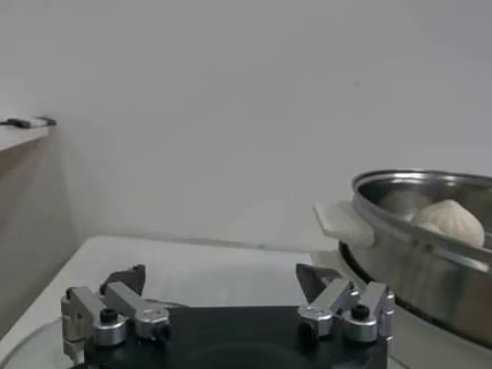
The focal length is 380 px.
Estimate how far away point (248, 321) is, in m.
0.169
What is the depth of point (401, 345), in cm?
33.1
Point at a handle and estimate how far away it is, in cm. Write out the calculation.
Pixel: (343, 226)
Opposite edges: (319, 223), (365, 223)
Size in the image = 365 - 319 = 46 px
Physical size ≈ 4.3 cm
Depth = focal length · physical size / size in the image = 380 · 4.3 / 46 = 35.5 cm
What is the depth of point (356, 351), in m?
0.150
